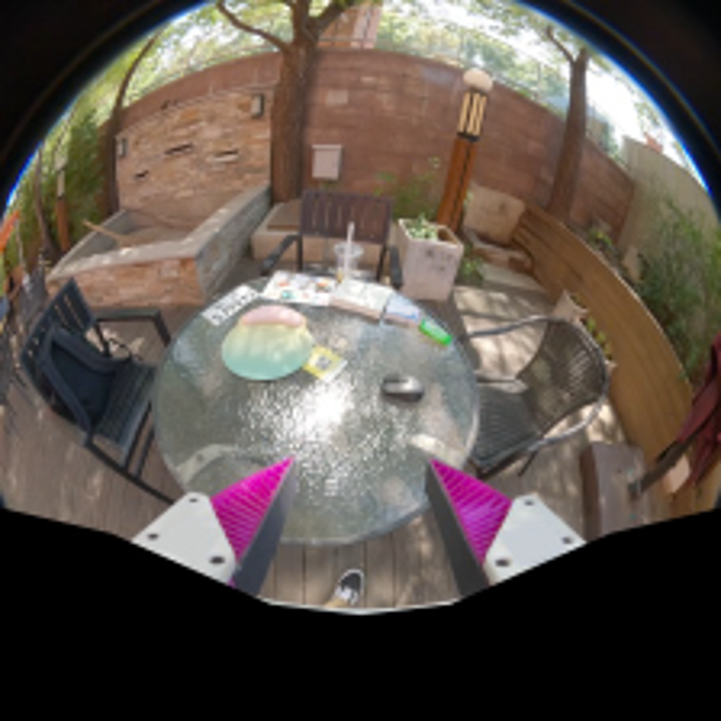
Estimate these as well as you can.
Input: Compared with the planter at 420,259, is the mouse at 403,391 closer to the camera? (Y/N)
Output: Y.
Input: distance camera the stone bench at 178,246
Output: Around 156.7 cm.
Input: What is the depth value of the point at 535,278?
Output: Around 287.9 cm.
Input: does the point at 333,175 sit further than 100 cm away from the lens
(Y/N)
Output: Y.
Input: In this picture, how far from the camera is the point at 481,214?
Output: Around 306.8 cm.
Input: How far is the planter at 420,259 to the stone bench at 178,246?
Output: Around 175.8 cm.
